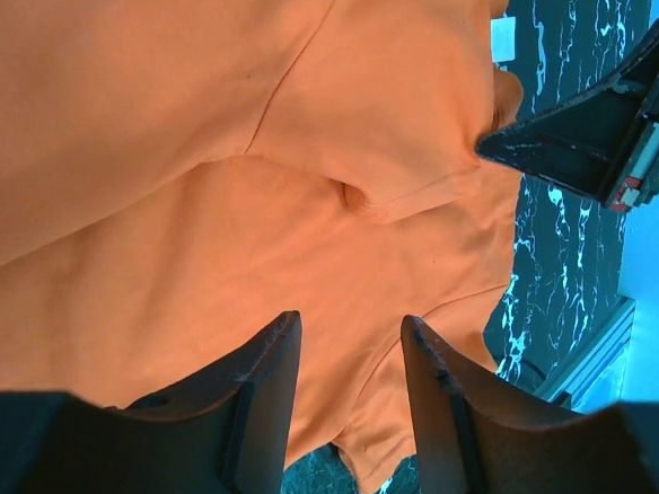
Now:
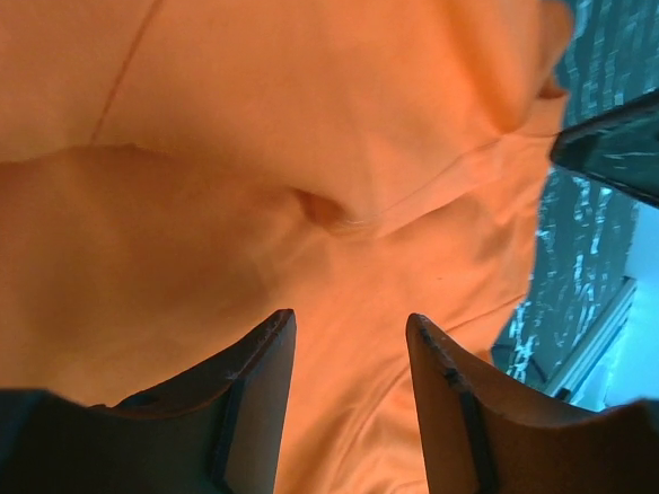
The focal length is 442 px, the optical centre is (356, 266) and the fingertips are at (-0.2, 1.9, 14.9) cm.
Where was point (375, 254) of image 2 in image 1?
[386, 235]
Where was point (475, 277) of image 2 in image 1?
[461, 264]
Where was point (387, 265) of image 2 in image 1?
[395, 245]
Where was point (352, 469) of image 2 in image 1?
[371, 396]
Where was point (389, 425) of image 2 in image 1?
[399, 372]
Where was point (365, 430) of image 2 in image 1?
[380, 368]
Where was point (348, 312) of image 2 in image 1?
[367, 277]
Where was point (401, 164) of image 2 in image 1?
[401, 175]
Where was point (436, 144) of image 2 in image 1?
[426, 166]
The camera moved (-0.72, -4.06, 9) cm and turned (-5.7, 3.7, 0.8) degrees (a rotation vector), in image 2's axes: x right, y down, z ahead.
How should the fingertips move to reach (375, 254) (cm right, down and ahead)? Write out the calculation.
Same point in image 1: (386, 235)
Lens distortion: small
Corrected for the turn = (386, 235) rotated by (5.7, -3.7, -0.8) degrees = (357, 190)
Parallax in y = 190 − 254 = -64 px
Pixels from centre = 190 − 266 = -76 px
Depth = (focal length × move down − pixels from centre × move ahead) / parallax = (442 × (-4.06) − (-76) × 9) / (-64) = (-1794.52 − (-684)) / (-64) = -1110.52 / (-64) = 17.4 cm
Right of the camera = (x − centre x) × depth / focal length = (375 − 356) × 17.4 / 442 = 0.7 cm
Down from the camera = (y − centre y) × depth / focal length = (254 − 266) × 17.4 / 442 = -0.5 cm
From the fingertips = (right, down, depth) − fingertips = (0.7, -0.5, 17.4) − (-0.2, 1.9, 14.9) = (0.9, -2.4, 2.5) cm
Between the fingers? no
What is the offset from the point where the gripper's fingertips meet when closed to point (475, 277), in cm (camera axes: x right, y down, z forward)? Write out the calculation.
Same point in image 1: (461, 264)
Lens distortion: small
Corrected for the turn = (461, 264) rotated by (5.7, -3.7, -0.8) degrees = (431, 219)
Parallax in y = 219 − 277 = -58 px
Pixels from centre = 219 − 266 = -47 px
Depth = (focal length × move down − pixels from centre × move ahead) / parallax = (442 × (-4.06) − (-47) × 9) / (-58) = (-1794.52 − (-423)) / (-58) = -1371.52 / (-58) = 23.6 cm
Right of the camera = (x − centre x) × depth / focal length = (475 − 356) × 23.6 / 442 = 6.4 cm
Down from the camera = (y − centre y) × depth / focal length = (277 − 266) × 23.6 / 442 = 0.6 cm
From the fingertips = (right, down, depth) − fingertips = (6.4, 0.6, 23.6) − (-0.2, 1.9, 14.9) = (6.6, -1.3, 8.7) cm
Between the fingers? no
